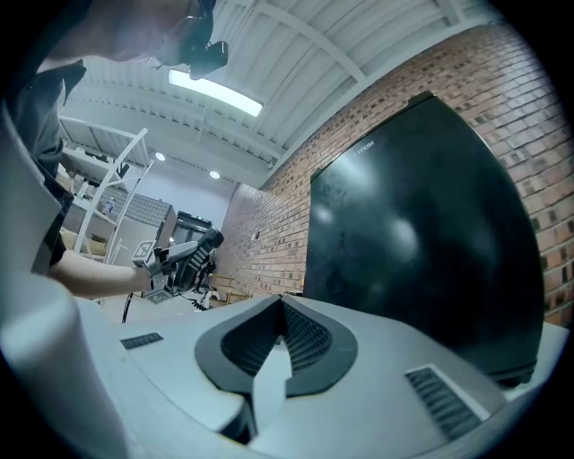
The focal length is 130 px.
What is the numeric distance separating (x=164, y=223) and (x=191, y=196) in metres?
3.533

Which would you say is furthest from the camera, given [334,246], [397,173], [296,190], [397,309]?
[296,190]

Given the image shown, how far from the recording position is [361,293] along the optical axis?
183mm

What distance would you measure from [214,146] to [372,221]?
2564mm

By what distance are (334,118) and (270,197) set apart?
1219mm

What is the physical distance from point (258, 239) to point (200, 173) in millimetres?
5493

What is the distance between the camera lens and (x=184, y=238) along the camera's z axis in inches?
203.03

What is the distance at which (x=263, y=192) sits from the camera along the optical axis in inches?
86.66

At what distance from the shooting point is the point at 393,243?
0.165m

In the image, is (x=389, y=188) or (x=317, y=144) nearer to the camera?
(x=389, y=188)

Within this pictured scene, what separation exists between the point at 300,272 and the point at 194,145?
244.5 cm

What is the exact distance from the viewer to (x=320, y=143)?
1.178 metres

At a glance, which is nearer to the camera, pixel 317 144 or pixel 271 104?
pixel 317 144

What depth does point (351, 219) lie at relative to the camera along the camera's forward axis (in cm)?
24.7

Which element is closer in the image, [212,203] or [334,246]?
[334,246]

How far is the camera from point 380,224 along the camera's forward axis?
19.0 cm

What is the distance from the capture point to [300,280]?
87.3 cm

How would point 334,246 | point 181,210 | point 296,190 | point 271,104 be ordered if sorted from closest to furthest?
point 334,246
point 296,190
point 271,104
point 181,210

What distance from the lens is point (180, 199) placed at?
467.6 cm

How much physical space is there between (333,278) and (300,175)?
1249mm

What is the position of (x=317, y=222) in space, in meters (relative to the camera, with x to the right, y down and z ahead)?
(0.080, -0.014, 0.335)

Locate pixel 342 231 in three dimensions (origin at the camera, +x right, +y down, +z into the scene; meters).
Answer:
(0.112, 0.007, 0.258)

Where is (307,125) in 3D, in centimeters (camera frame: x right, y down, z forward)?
(30.5, -149.3, 166.7)
